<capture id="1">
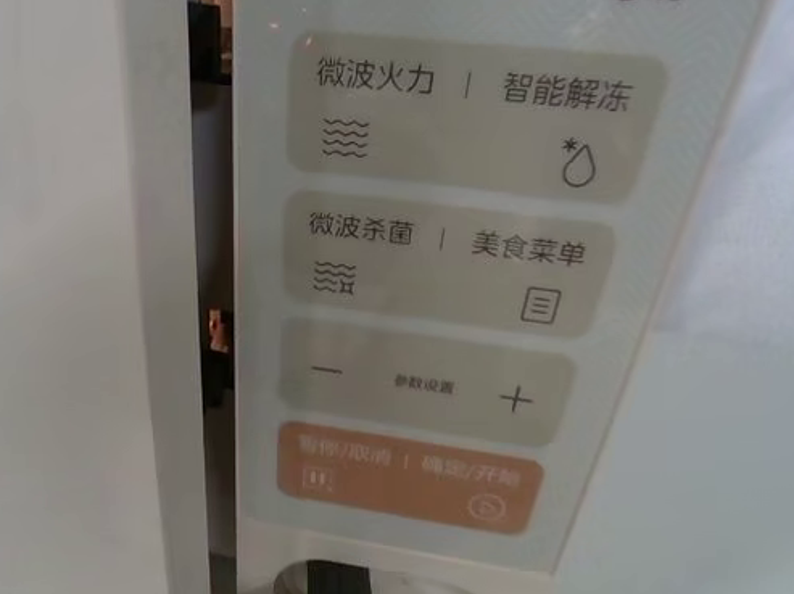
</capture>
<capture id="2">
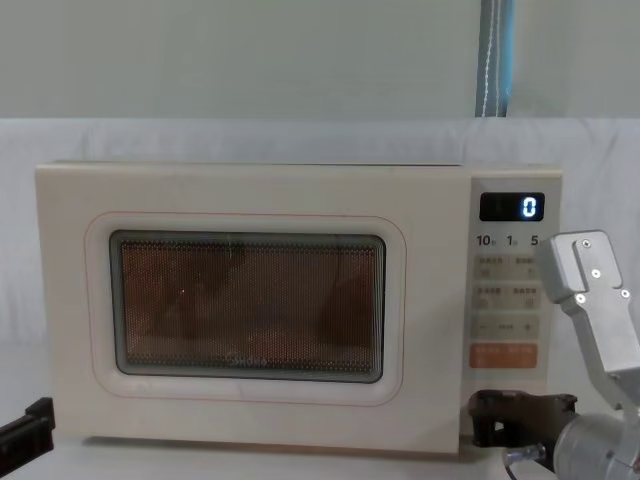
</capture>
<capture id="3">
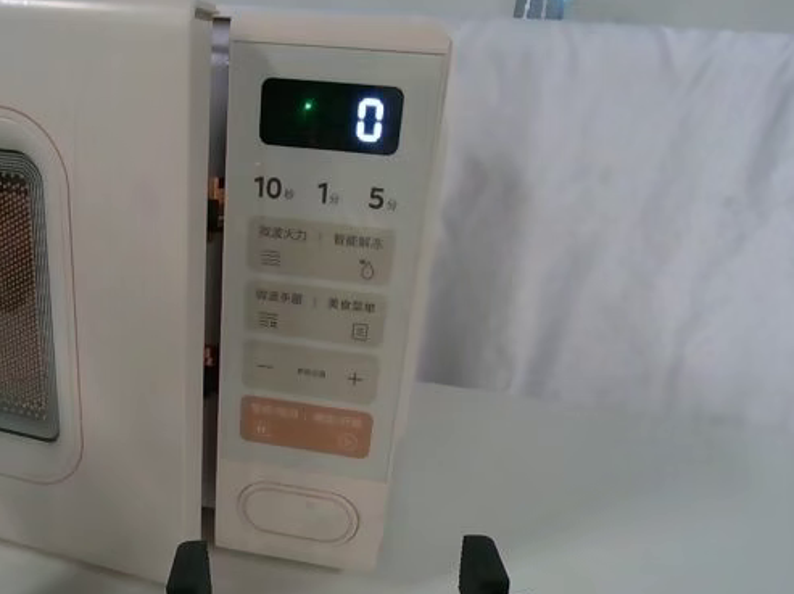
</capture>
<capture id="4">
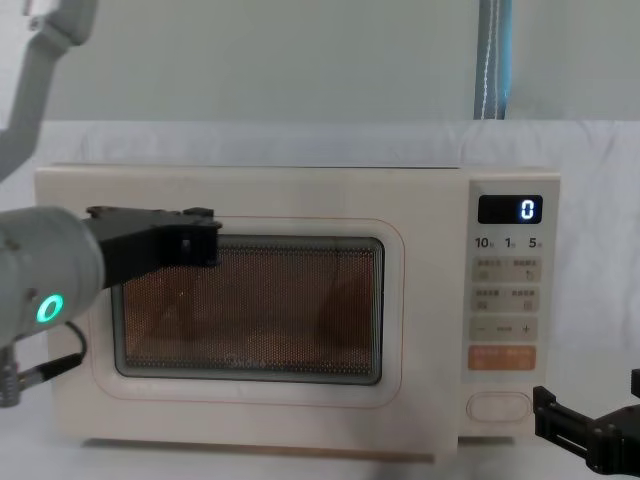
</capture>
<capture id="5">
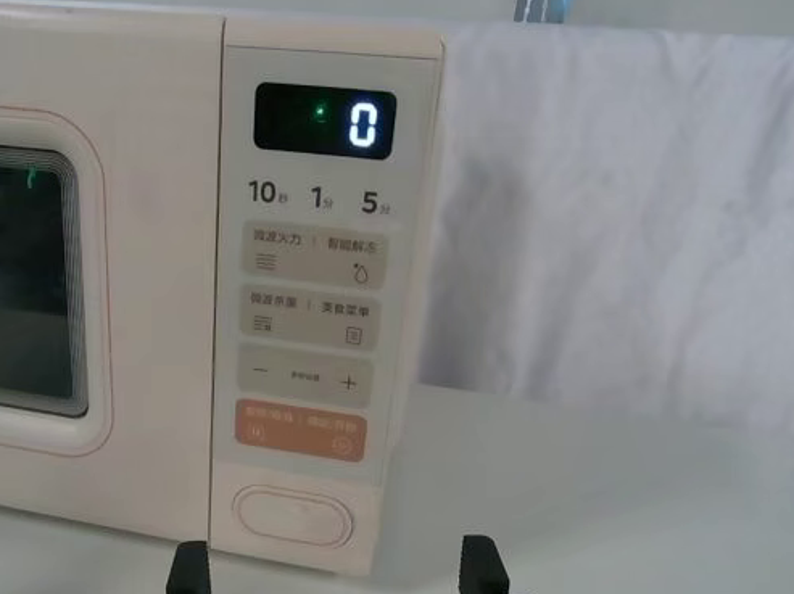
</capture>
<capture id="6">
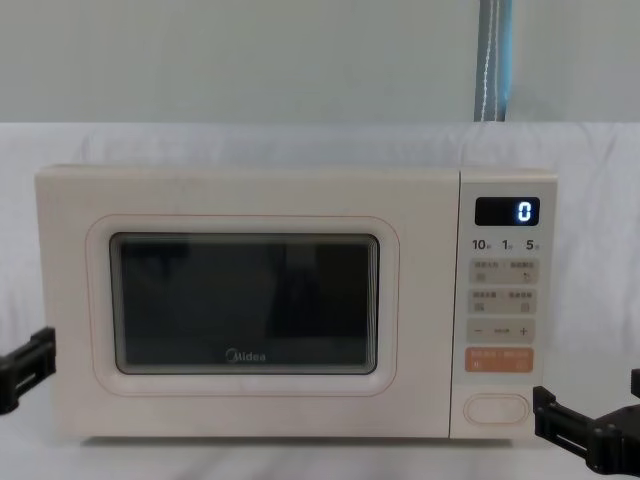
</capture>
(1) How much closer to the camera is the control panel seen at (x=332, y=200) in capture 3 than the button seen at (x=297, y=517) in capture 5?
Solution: 2.1 inches
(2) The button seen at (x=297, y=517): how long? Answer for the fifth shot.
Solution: 2.2 inches
